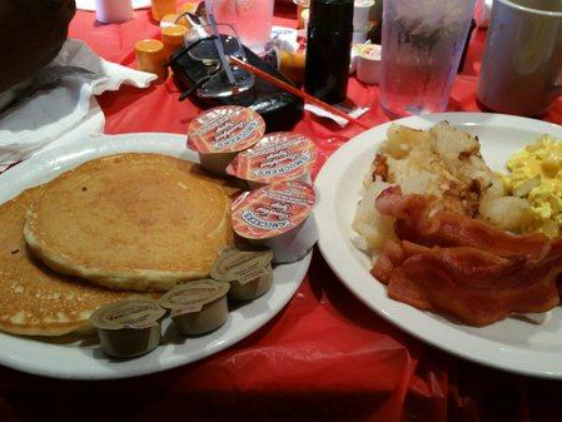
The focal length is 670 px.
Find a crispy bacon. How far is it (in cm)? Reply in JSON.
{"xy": [505, 267], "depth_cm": 40.1}
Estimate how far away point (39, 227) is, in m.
0.429
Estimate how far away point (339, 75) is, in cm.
62.8
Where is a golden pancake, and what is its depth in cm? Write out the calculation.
Pixel: (132, 222)
Edges: (24, 227), (229, 219)
Apparent size = sqrt((229 - 24)^2 + (227 - 219)^2) = 205 px
Actual size: about 13.6 cm
Depth = focal length * actual size / apparent size = 670 * 13.6 / 205 = 44.4 cm
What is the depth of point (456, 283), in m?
0.404
